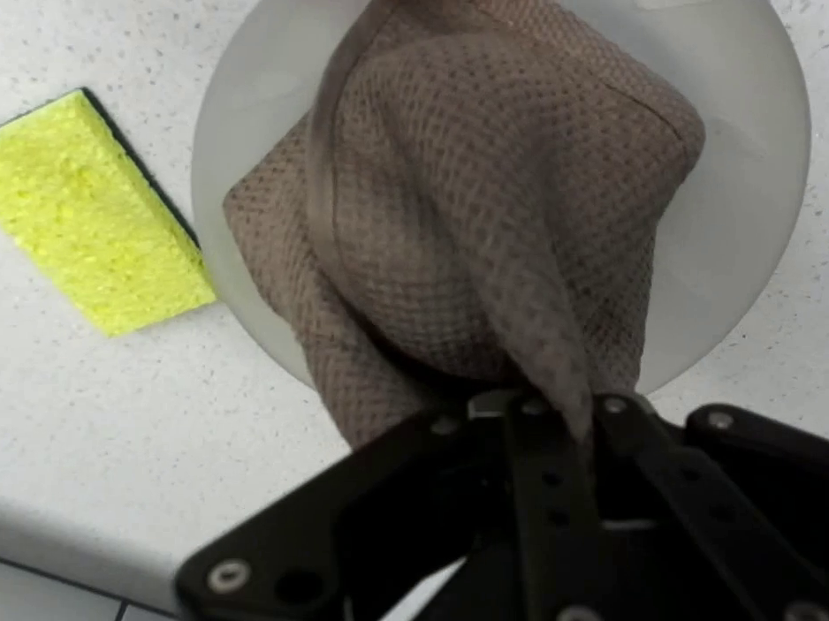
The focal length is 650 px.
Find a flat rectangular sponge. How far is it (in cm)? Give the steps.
Position in the image: (84, 216)
Opposite edges: (12, 120), (158, 322)
Size in pixels = √((158 - 12)² + (322 - 120)²) = 249 px
Actual size ≈ 11.0 cm
Distance = focal length × actual size / size in pixels = 650 × 11.0 / 249 = 28.7 cm
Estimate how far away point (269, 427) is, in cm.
40.9
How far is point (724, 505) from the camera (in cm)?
9.1
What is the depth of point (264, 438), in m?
0.415
